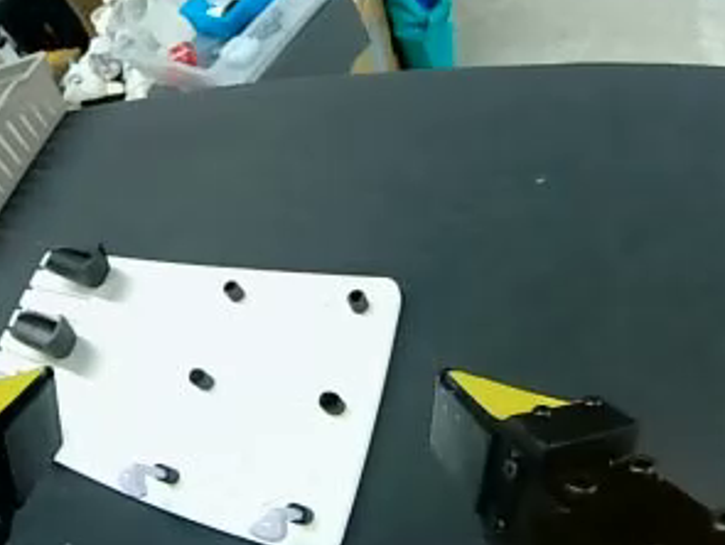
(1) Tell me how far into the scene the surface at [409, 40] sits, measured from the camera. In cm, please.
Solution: Roughly 124.1 cm.
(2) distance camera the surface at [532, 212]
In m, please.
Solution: Roughly 0.312 m.
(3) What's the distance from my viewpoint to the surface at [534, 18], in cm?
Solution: Roughly 159.7 cm.
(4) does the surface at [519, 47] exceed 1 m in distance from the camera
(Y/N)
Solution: Y.
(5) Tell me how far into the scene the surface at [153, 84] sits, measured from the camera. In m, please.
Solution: Roughly 0.762 m.
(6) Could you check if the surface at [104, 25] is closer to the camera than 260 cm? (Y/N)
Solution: Y.
